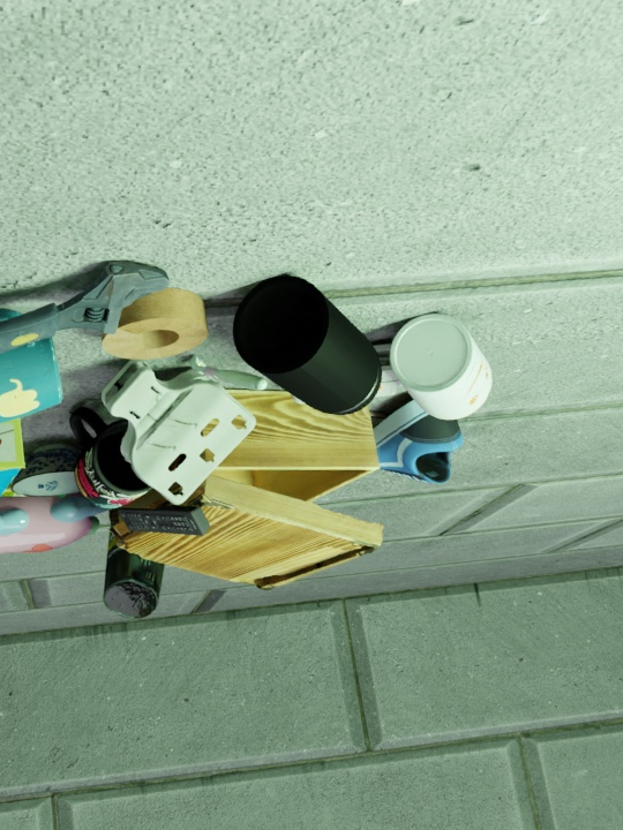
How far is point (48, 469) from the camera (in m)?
1.274
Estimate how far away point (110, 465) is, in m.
1.123
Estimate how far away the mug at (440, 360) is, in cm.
105.3
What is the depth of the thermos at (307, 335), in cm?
96.9
